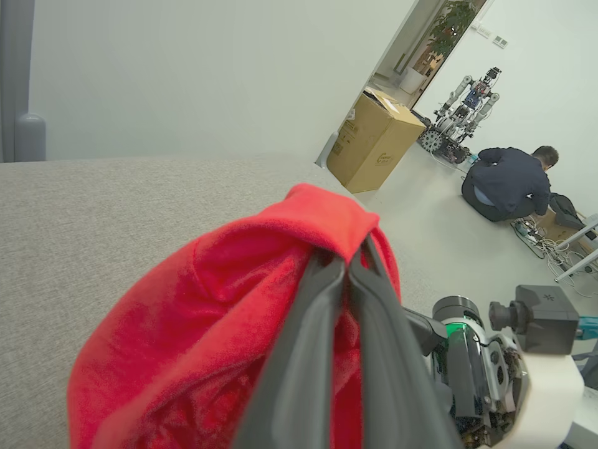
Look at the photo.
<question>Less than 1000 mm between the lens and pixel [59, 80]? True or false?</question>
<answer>true</answer>
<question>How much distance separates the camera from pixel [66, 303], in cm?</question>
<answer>21.8 cm</answer>
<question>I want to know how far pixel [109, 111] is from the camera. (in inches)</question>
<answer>22.7 in</answer>
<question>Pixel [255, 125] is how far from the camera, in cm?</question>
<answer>86.1 cm</answer>
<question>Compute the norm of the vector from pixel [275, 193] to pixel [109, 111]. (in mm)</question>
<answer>378 mm</answer>
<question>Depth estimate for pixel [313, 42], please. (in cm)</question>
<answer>75.7 cm</answer>
